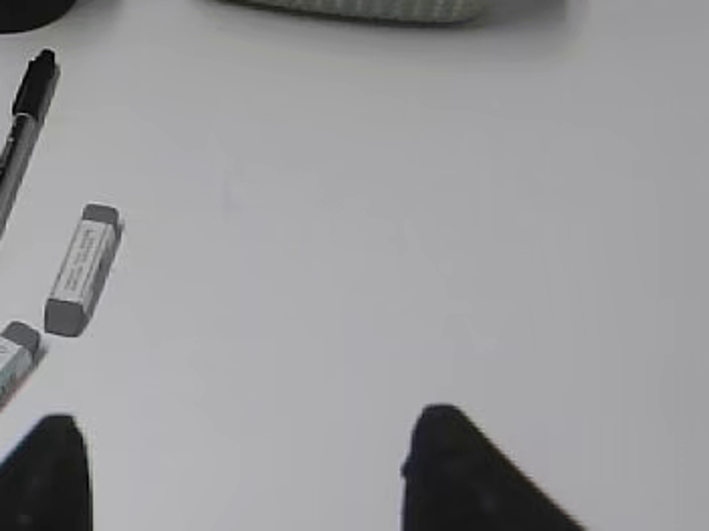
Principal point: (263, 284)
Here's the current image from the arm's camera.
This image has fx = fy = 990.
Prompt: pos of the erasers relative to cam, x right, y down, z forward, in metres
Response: -0.074, -0.006, 0.398

